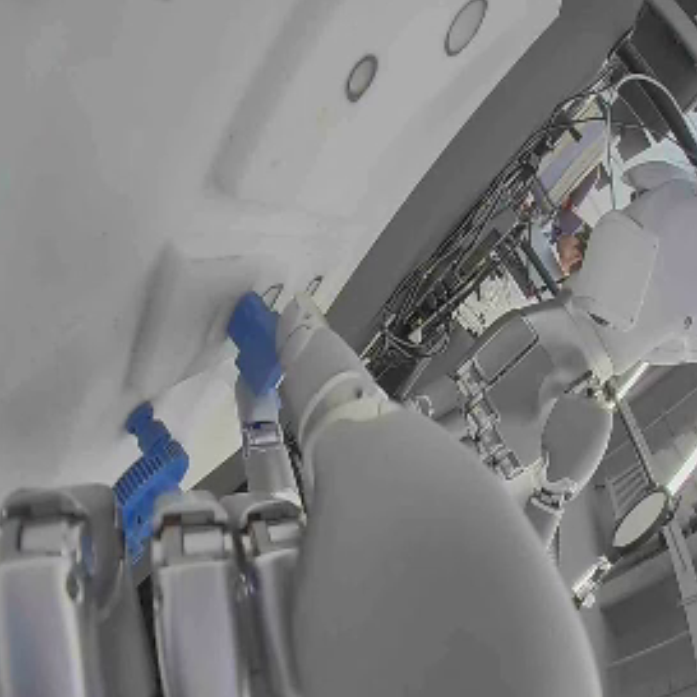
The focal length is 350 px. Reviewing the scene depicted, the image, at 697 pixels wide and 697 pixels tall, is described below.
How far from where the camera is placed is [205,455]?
25.0 centimetres

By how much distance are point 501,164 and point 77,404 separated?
0.481 m

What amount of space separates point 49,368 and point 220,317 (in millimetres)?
64

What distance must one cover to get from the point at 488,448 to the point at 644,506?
72.6 cm

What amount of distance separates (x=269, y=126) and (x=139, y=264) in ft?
0.144

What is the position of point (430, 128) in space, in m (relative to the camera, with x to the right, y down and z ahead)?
(0.039, -0.089, 0.161)

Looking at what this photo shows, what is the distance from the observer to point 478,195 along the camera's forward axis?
46.6 cm

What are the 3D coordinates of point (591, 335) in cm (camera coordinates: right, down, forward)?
(16.0, -1.5, 19.9)

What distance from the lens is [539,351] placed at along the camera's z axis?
0.711 feet

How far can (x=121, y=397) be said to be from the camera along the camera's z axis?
0.109m

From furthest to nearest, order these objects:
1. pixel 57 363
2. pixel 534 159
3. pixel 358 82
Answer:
pixel 534 159
pixel 358 82
pixel 57 363

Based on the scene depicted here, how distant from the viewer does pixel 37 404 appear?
7.2 cm

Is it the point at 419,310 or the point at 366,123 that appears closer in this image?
the point at 366,123

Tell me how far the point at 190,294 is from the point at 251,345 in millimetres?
32

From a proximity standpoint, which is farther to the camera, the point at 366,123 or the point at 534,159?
the point at 534,159

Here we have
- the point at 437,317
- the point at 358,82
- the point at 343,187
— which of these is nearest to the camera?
the point at 358,82

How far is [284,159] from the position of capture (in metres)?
0.097

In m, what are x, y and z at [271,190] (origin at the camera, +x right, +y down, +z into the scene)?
(-0.023, -0.040, 0.103)

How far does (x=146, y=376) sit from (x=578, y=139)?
0.647 meters

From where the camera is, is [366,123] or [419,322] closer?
[366,123]

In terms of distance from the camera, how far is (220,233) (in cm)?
10.3

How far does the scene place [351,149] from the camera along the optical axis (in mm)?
121

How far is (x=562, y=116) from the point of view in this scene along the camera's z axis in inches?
17.03
